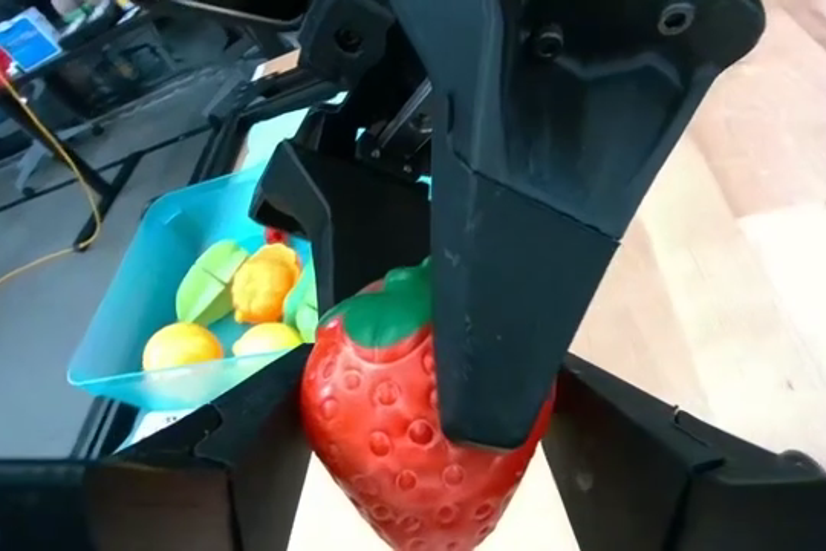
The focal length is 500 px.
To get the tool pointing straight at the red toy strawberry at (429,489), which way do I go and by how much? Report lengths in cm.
0.3 left, then 0.2 down

